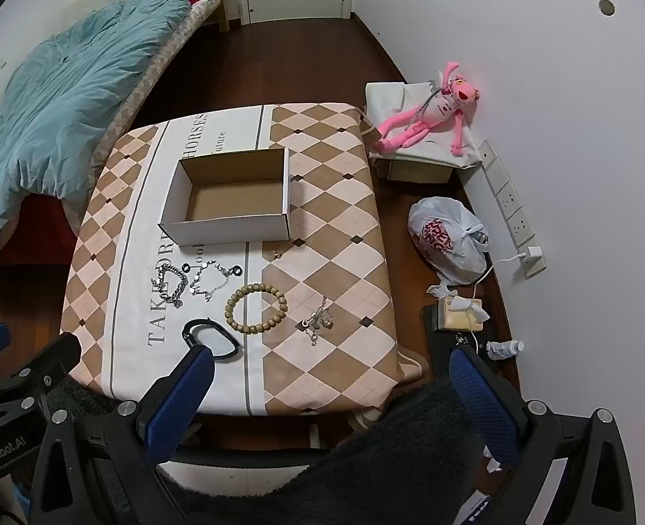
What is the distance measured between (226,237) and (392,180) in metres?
0.782

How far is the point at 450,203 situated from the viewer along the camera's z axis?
2.698 ft

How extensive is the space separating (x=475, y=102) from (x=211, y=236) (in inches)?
35.05

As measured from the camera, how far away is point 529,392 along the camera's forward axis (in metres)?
0.605

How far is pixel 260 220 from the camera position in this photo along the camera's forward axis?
35.3cm

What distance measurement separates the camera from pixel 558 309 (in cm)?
51.4

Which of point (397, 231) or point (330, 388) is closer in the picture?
point (330, 388)

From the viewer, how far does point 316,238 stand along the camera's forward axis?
1.352 ft

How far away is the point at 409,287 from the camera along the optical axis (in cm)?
85.1

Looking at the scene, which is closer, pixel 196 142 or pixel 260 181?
pixel 260 181

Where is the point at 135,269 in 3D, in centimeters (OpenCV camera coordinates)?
(-30.5, 1.0, 38.4)

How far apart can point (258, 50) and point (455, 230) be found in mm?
1735

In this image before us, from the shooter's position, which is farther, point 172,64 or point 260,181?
point 172,64

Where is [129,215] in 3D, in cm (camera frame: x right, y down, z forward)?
(-35.5, -8.8, 42.3)

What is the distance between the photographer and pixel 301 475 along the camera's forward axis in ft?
0.934

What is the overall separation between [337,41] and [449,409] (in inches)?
84.53

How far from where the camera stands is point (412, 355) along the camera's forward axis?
0.446 meters

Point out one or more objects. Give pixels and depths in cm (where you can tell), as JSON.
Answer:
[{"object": "pink plush toy", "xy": [430, 116], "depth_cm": 82.3}, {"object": "teal duvet", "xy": [61, 103]}, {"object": "wooden bead bracelet", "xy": [255, 307]}, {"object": "power strip", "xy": [512, 208], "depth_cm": 67.1}, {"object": "black smart band", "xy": [211, 338]}, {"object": "thin silver disc bracelet", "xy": [211, 278]}]
